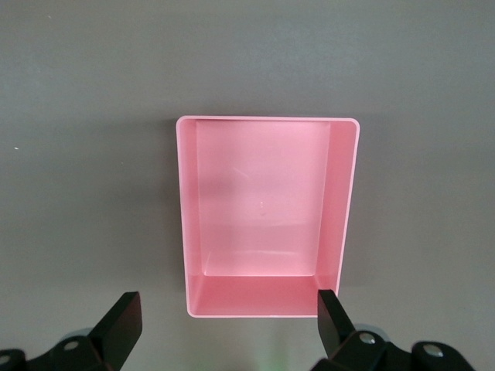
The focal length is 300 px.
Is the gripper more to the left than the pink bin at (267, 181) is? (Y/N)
Y
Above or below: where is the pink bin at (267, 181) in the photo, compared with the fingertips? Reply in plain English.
In the photo, the pink bin at (267, 181) is above the fingertips.
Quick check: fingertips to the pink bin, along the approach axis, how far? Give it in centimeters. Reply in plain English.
About 35.6 cm, forward only.
